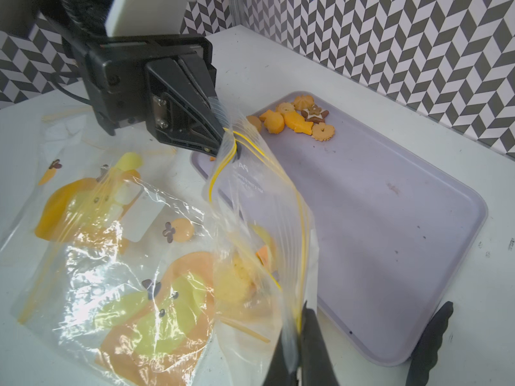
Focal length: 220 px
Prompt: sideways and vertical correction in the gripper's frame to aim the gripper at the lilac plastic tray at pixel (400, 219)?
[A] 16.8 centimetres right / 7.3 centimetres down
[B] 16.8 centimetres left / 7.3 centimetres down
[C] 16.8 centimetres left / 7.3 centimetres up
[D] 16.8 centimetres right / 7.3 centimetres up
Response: [A] 16.8 centimetres right / 7.3 centimetres down

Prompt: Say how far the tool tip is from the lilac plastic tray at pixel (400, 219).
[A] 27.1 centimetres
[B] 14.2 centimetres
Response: [A] 27.1 centimetres

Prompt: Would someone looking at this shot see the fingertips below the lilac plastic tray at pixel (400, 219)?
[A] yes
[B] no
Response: [A] yes

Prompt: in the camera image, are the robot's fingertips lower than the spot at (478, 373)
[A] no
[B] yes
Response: [A] no

